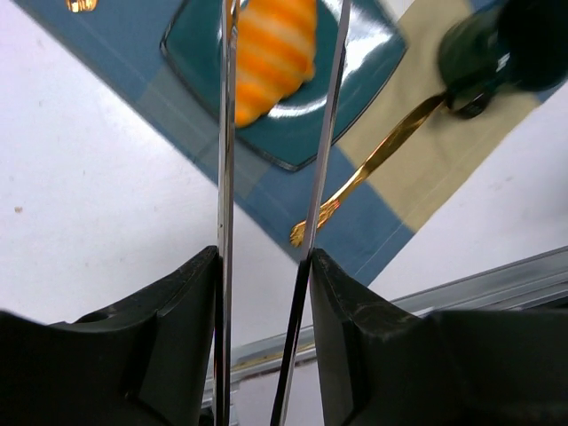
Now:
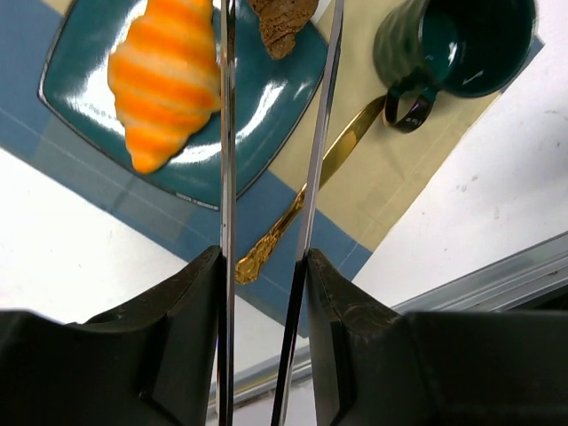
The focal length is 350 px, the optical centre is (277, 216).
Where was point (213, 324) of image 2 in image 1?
on the gripper
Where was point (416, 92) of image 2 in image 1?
[478, 87]
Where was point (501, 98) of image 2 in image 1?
[538, 111]
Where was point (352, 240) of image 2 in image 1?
[398, 219]
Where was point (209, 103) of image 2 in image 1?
[308, 71]
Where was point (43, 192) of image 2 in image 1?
[138, 133]
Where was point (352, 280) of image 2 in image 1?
[393, 258]
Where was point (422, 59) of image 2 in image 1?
[492, 59]
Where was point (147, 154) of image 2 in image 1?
[247, 108]
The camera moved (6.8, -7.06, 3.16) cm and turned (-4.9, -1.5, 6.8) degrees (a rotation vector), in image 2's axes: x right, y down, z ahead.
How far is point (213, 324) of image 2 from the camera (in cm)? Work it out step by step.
Match in image 1: it moves with the camera, so can't triangulate
Depth by eye ≈ 12.6 cm
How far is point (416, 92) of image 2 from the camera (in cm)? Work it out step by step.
Match in image 1: (478, 87)
Lens distortion: small
Without the rotation = (478, 87) rotated by (4.9, 1.5, -6.8) degrees = (479, 24)
Shift in y = 24 − 92 = -68 px
Pixels from centre = 24 − 216 = -192 px
Depth = (focal length × move down − pixels from centre × move ahead) / shift = (350 × (-7.06) − (-192) × 3.16) / (-68) = (-2471 − (-606.72)) / (-68) = -1864.28 / (-68) = 27.4 cm
